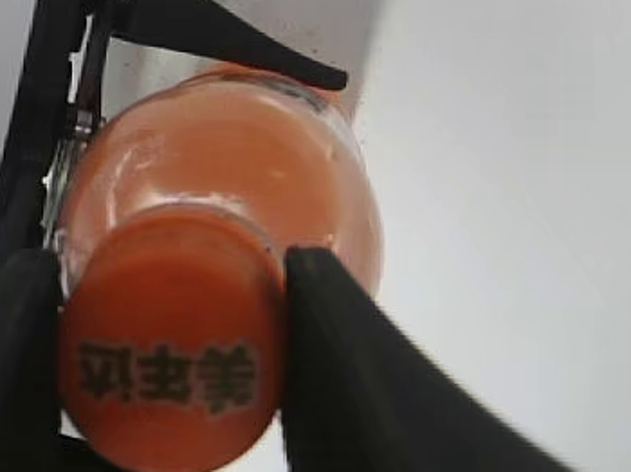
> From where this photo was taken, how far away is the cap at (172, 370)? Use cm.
Roughly 12.0 cm.
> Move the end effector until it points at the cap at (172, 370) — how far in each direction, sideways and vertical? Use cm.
0.1 cm to the left, then 0.6 cm down.
